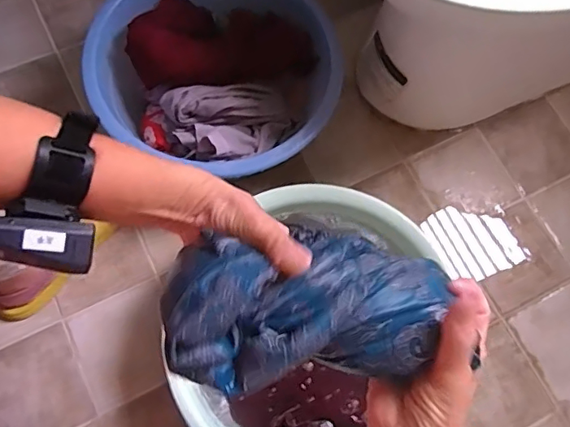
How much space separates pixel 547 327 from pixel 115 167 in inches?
28.84

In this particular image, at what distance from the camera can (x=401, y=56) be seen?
814mm

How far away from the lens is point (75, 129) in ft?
1.135

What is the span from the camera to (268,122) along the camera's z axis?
76.0cm

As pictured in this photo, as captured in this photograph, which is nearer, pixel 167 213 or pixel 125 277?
pixel 167 213

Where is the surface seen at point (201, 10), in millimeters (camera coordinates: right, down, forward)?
(-136, -329, 849)

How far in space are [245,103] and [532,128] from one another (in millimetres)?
517

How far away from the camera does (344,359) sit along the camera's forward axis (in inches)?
12.89

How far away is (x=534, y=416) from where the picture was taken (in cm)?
77.5

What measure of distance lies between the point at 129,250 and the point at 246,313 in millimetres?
567

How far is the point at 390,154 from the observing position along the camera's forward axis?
902mm

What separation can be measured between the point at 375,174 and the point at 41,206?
63.7 cm

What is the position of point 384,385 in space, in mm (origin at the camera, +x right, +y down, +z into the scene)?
(67, 116, 354)

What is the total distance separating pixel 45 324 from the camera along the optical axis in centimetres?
79.0

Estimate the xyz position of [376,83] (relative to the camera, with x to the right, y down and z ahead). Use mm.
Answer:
(154, -220, 882)

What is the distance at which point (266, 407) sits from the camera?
0.678 meters

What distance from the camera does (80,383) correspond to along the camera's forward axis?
2.470 feet

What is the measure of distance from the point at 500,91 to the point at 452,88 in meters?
0.084

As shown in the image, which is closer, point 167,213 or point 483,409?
point 167,213

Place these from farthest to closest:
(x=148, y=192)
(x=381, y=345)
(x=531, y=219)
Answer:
(x=531, y=219) > (x=148, y=192) > (x=381, y=345)

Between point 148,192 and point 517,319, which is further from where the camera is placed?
point 517,319

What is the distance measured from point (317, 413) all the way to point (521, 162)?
1.818 ft

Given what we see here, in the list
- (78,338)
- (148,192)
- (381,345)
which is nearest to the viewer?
(381,345)
